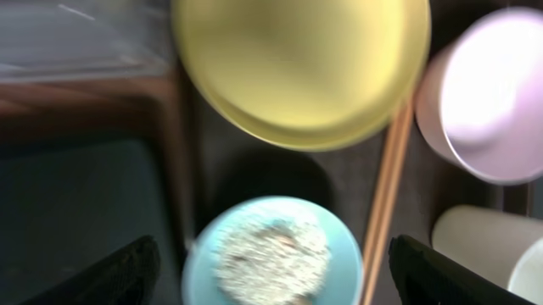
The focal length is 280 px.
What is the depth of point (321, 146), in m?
0.219
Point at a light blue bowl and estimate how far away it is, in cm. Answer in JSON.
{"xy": [336, 291], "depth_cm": 22.3}
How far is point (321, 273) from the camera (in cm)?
23.2
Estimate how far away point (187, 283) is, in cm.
20.4
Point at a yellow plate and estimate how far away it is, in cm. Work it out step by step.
Location: (304, 66)
Opposite edges: (190, 75), (418, 75)
Size in the image = 418 - 190 = 228 px
Physical size ≈ 17.5 cm
Depth = focal length · physical size / size in the image = 280 · 17.5 / 228 = 21.5 cm
